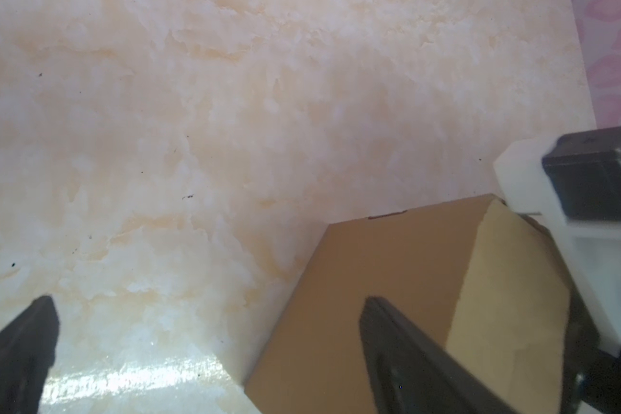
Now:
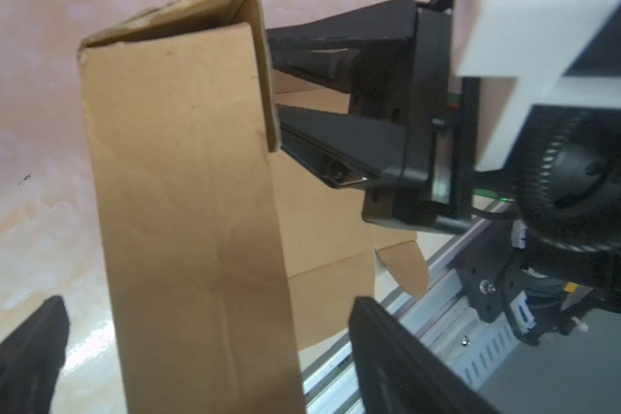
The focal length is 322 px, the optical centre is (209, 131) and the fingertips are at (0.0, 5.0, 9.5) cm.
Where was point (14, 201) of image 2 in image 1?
[174, 209]
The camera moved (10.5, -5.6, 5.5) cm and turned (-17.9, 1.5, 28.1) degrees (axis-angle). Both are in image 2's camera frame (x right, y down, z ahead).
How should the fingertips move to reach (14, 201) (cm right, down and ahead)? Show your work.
Same point in image 1: (174, 209)
Lens distortion: small
With the camera's turn undone = (174, 209) rotated by (17.9, -1.5, -28.1) degrees = (183, 120)
Parallax in x = 183 - 14 = 169 px
Pixels from centre = 183 - 209 = -26 px
Depth = (focal length * move right - pixels from centre * move ahead) / parallax = (322 * 10.5 - (-26) * 5.5) / 169 = (3381 - (-143)) / 169 = 3524 / 169 = 20.9 cm
Right of the camera ~ -12.7 cm
Down from the camera ~ 4.3 cm
Offset = (right, down, depth) - fingertips = (-12.7, 4.3, 20.9) - (0.0, 5.0, 9.5) = (-12.7, -0.7, 11.4) cm
Between the fingers? no
